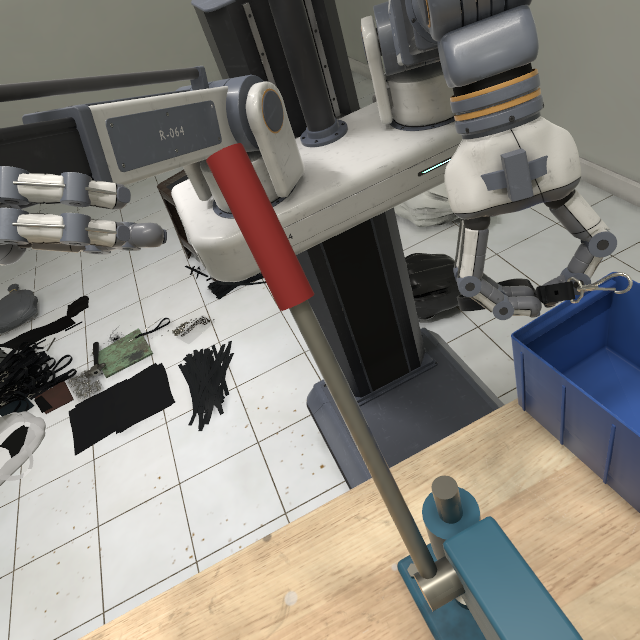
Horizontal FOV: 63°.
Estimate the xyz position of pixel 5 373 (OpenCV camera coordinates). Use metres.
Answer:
(-1.514, 0.257, 2.524)

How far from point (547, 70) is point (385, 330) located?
5.436 ft

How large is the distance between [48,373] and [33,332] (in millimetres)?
476

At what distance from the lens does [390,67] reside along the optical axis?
0.826m

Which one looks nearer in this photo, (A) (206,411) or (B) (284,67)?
(B) (284,67)

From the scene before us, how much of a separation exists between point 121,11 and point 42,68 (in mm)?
694

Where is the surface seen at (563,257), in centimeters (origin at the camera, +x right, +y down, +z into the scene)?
(95.9, -24.6, 206.5)

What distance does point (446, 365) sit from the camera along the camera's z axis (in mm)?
1513

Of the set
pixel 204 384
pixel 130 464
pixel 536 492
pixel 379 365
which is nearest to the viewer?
pixel 536 492

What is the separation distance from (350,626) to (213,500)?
4.215 feet

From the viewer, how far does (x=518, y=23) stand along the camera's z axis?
1.078 feet

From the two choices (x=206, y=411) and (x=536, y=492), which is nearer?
(x=536, y=492)

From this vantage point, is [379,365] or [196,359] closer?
[379,365]

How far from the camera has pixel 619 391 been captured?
0.618m

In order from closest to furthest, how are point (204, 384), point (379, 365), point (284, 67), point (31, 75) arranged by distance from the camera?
point (284, 67) < point (379, 365) < point (204, 384) < point (31, 75)

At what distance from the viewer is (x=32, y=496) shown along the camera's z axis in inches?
76.70

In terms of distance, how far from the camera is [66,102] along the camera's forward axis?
390.8cm

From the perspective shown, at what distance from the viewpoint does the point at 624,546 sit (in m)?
0.505

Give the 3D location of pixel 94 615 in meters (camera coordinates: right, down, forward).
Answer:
(-0.666, 0.872, 1.548)

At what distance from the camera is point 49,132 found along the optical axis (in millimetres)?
501

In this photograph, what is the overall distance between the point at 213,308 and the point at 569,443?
6.748 ft

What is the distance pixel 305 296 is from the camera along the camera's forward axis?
1.046 ft

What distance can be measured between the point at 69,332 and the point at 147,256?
616 millimetres
